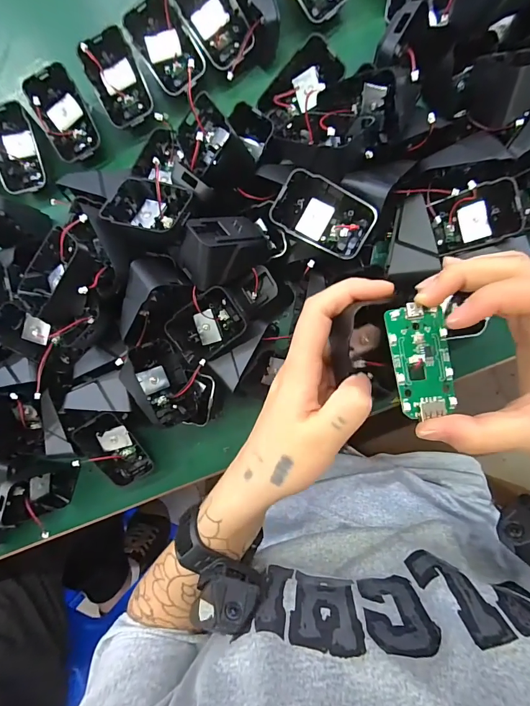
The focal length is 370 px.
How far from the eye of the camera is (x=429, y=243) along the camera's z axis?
11.15 inches

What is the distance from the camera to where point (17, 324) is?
0.314m

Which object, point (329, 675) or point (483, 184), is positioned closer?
point (329, 675)

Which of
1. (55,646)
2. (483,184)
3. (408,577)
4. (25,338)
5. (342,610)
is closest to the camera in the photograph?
(342,610)

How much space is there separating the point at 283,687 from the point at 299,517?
174 millimetres

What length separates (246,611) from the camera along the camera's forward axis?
0.228m

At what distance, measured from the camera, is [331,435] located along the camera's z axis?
20.1 centimetres

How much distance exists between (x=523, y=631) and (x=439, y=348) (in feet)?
0.540

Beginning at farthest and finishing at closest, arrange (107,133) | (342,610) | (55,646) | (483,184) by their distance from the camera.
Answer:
(55,646) > (107,133) > (483,184) > (342,610)

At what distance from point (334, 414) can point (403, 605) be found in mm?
142

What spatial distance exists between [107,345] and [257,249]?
0.151 m

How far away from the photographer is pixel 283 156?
1.004 ft

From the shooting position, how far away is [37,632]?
48.4 cm

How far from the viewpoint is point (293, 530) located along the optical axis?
0.359m

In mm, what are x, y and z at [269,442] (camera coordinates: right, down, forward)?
(3, 53, 218)

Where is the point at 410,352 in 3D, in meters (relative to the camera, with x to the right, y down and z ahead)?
(0.079, 0.000, 0.201)

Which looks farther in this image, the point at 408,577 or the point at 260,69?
the point at 260,69

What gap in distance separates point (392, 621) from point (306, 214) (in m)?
0.280

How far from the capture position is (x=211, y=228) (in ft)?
0.939

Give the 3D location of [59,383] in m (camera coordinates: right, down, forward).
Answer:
(-0.192, 0.029, 0.350)

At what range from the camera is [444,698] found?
6.43 inches

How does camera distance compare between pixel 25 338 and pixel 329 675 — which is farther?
pixel 25 338

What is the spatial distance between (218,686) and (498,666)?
14.8cm
